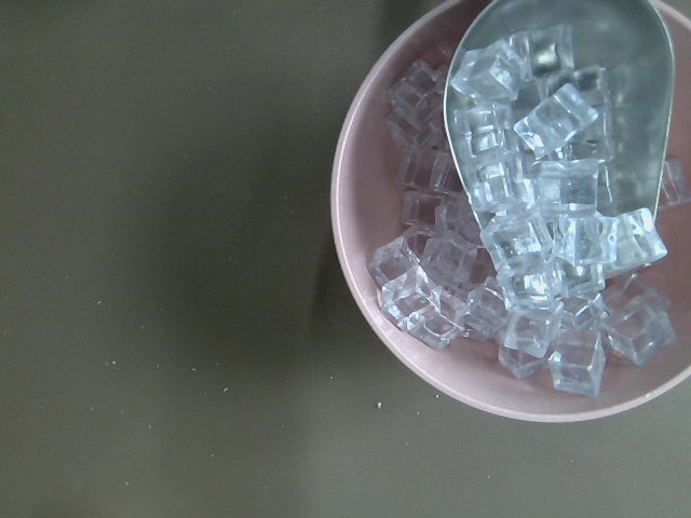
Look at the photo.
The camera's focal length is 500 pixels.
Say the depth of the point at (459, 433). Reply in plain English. About 0.322 m from the camera.
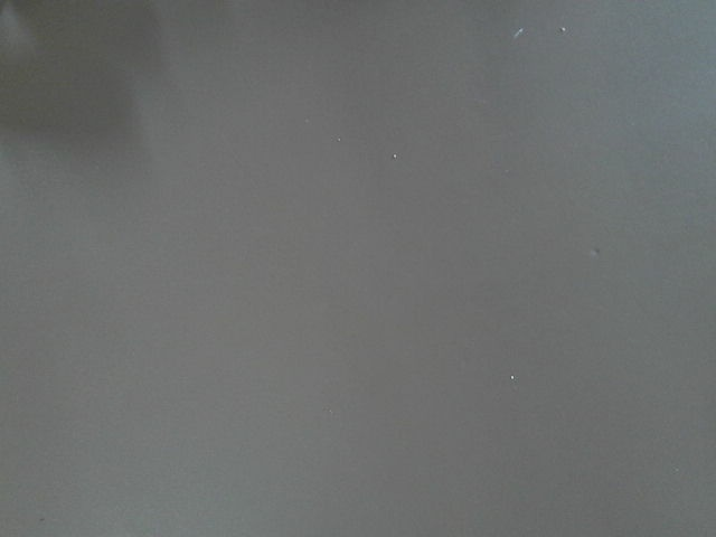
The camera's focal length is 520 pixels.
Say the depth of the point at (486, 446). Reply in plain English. About 0.376 m from the camera.
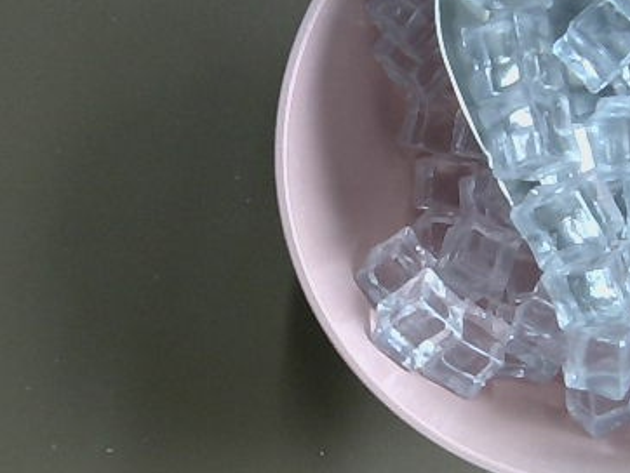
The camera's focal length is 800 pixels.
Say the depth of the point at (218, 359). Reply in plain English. About 0.337 m from the camera.
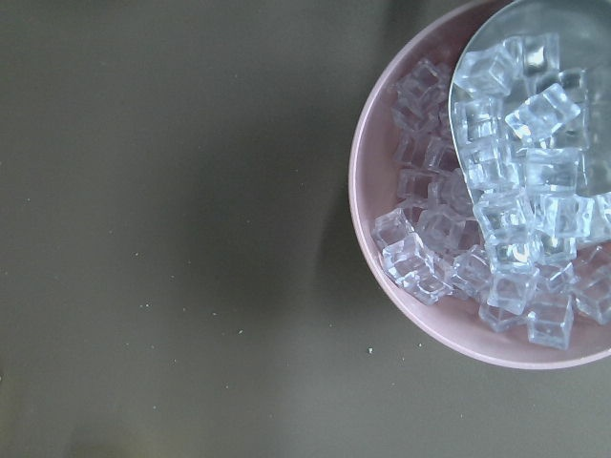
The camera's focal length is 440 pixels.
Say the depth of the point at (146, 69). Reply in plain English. About 0.330 m from the camera.
